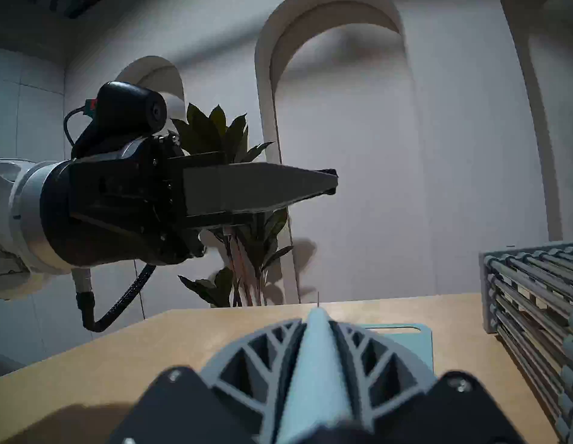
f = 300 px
(1) What distance separates the spot at <157, 20> from the camera in m?
Solution: 1.90 m
(2) The spot at <428, 281> and the spot at <519, 214>: which is further from the camera?
Solution: the spot at <428, 281>
(3) What depth does the camera see the spot at <563, 394> at in m?
Solution: 0.11 m
(4) How far from the camera would you say the spot at <340, 215> is in m?
Solution: 1.64 m
